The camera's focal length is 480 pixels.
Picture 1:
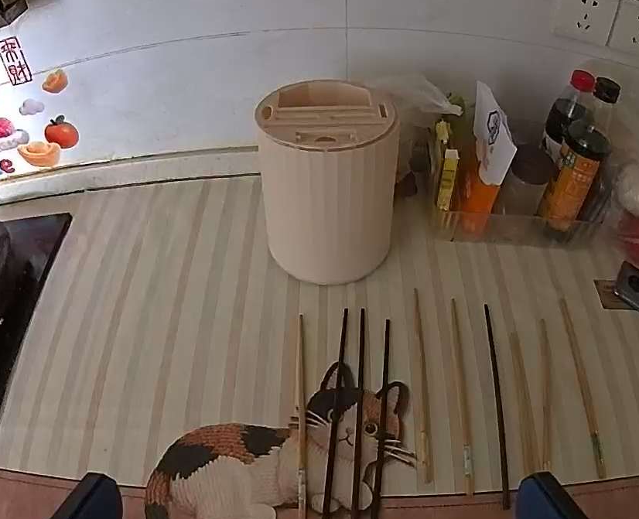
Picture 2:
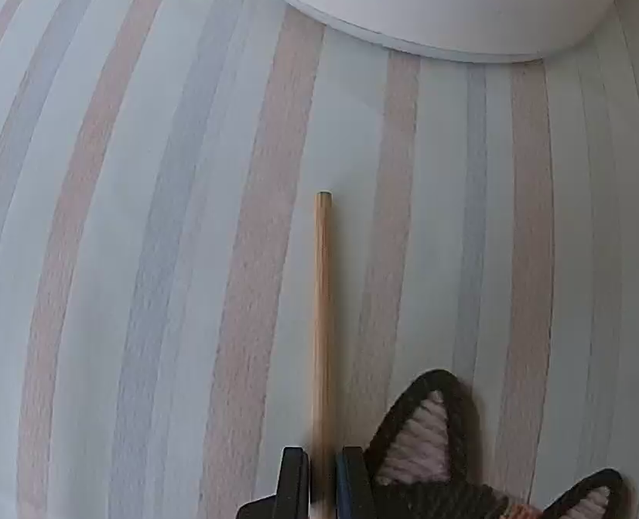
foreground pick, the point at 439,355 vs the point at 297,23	point at 439,355
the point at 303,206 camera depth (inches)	5.2
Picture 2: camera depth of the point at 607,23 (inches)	6.1
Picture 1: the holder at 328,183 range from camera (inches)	17.7
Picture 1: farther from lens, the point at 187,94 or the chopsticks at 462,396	point at 187,94
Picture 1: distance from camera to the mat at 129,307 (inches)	21.7
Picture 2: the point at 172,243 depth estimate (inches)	5.1
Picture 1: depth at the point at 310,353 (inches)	20.2
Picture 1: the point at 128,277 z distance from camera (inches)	22.8
